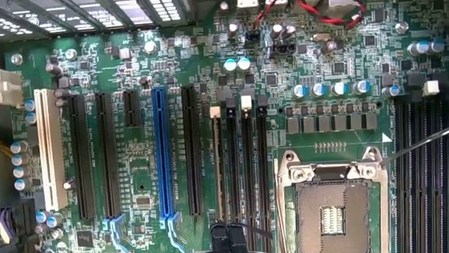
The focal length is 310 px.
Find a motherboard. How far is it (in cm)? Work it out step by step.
Location: (164, 133)
Opposite edges: (22, 141), (395, 129)
Size in the image = √((395 − 22)² + (141 − 129)²) = 373 px
Real size ≈ 26.7 cm
Depth = focal length × real size / size in the image = 310 × 26.7 / 373 = 22.2 cm
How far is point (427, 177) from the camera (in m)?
0.206
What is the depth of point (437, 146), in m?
0.201
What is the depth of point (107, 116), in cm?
21.5
